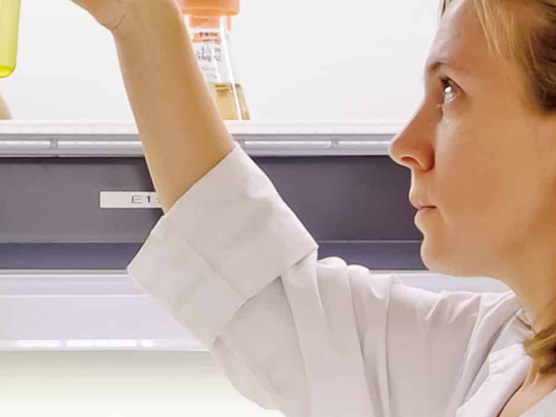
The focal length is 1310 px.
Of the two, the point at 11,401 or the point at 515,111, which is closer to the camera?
the point at 515,111

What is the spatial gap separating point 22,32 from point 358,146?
550 millimetres

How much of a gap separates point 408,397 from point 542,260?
261mm

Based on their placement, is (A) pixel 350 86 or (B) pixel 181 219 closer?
(B) pixel 181 219

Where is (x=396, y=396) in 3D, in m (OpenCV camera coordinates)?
(0.11, 0.18, 1.25)

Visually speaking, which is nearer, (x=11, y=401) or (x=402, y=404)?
(x=402, y=404)

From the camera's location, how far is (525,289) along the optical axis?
1.07 m

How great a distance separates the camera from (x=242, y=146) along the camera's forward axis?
4.02ft

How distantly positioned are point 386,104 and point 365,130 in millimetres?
446

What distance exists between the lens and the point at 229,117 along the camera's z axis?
135 centimetres

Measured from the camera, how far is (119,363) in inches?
63.2

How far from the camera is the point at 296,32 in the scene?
1.62 m

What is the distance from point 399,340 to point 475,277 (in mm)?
113

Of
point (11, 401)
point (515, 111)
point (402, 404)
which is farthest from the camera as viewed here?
point (11, 401)

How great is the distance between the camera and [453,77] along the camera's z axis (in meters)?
1.06

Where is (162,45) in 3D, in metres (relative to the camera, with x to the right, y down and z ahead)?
(-0.11, -0.15, 1.21)

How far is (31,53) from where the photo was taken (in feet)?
5.15

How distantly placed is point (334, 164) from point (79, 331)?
0.28 m

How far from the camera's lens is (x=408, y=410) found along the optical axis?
1253 millimetres

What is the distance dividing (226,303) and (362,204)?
0.51 ft

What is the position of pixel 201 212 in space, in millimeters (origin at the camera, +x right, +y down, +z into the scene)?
(-68, 3, 1168)

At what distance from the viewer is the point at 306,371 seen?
124 cm

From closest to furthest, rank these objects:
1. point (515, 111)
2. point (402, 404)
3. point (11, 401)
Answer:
point (515, 111) → point (402, 404) → point (11, 401)
